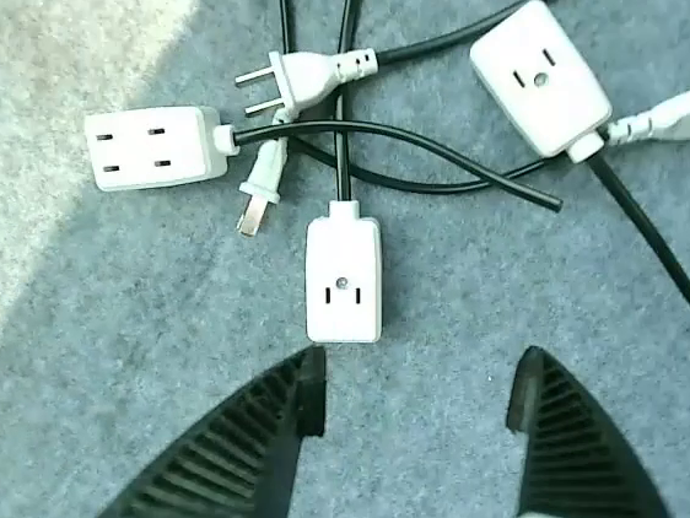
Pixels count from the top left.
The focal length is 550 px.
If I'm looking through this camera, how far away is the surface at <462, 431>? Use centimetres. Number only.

24.6

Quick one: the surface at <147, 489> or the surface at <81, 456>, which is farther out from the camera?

surface at <81, 456>

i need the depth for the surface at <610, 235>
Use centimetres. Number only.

22.0

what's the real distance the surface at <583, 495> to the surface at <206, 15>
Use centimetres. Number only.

20.8

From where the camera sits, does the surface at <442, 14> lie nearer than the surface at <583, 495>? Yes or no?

No.

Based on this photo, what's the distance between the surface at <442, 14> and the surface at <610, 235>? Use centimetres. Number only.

10.9

